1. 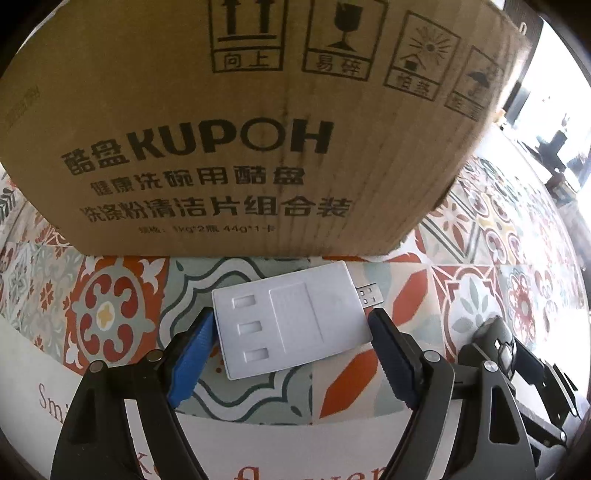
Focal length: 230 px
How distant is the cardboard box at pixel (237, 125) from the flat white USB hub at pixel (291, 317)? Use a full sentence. The flat white USB hub at pixel (291, 317) and the cardboard box at pixel (237, 125) sit about 8.8 cm from each other.
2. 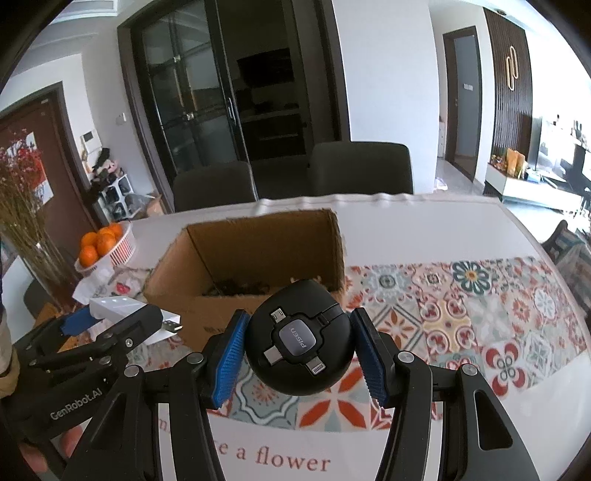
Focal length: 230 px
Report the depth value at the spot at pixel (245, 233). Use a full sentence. The camera sees the spot at pixel (245, 233) at a depth of 33.2 cm.
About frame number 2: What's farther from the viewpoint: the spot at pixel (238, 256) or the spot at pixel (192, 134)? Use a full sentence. Of the pair the spot at pixel (238, 256) and the spot at pixel (192, 134), the one farther out is the spot at pixel (192, 134).
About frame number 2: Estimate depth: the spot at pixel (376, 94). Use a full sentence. The camera is separated from the spot at pixel (376, 94) by 103.7 cm.
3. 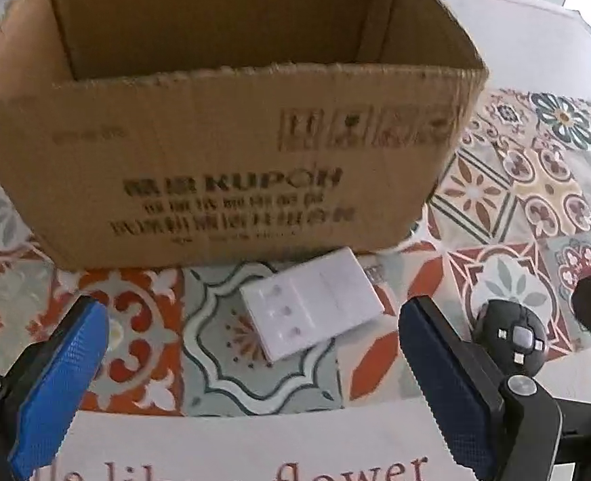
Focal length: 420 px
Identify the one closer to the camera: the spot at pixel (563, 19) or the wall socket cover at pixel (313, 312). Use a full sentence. When the spot at pixel (563, 19) and the wall socket cover at pixel (313, 312) are compared by distance to the camera, the closer is the wall socket cover at pixel (313, 312).
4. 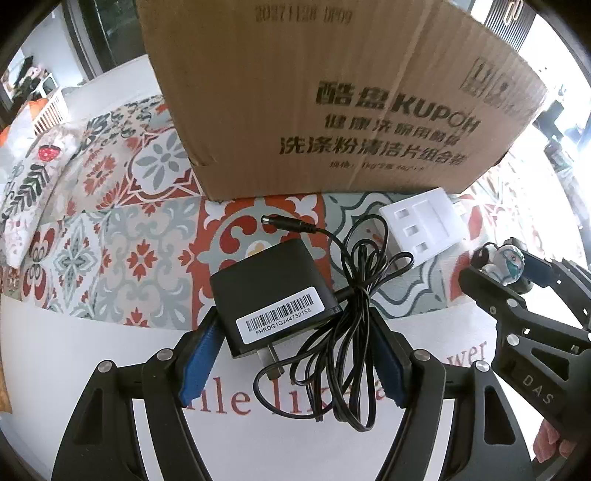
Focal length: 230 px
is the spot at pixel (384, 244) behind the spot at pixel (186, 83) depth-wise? Yes.
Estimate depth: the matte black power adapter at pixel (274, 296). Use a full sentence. The scene depth at the matte black power adapter at pixel (274, 296) is 9.7 cm.
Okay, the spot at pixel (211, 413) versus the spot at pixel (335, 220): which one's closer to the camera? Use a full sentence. Between the spot at pixel (211, 413) and the spot at pixel (335, 220), the one that comes first in depth is the spot at pixel (211, 413).
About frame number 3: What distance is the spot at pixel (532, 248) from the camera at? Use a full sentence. By my estimate, the spot at pixel (532, 248) is 30.0 cm from the camera.
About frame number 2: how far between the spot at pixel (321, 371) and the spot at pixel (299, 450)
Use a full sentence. distance from the spot at pixel (321, 371) to the spot at pixel (299, 450) is roughly 21.5 cm
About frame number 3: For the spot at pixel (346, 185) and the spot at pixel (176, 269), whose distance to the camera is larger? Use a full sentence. Of the spot at pixel (346, 185) and the spot at pixel (176, 269), the camera is farther from the spot at pixel (176, 269).
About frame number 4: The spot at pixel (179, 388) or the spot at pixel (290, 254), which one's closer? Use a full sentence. The nearer to the camera, of the spot at pixel (290, 254) and the spot at pixel (179, 388), is the spot at pixel (179, 388).
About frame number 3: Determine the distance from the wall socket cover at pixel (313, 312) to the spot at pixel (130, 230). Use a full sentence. The distance from the wall socket cover at pixel (313, 312) to the spot at pixel (130, 230) is 11.4 cm.
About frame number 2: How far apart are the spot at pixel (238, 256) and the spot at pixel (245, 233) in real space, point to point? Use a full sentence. Measured point to point, the spot at pixel (238, 256) and the spot at pixel (245, 233) are 5.1 cm apart.
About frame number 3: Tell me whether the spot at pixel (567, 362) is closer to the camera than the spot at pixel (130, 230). No.
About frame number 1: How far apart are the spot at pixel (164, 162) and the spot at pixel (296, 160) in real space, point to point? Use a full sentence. The 3D distance between the spot at pixel (164, 162) and the spot at pixel (296, 160) comes to 4.5 cm.
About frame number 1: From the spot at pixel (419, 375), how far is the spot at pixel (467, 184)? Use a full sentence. The spot at pixel (467, 184) lies at a distance from the spot at pixel (419, 375) of about 25.1 cm.
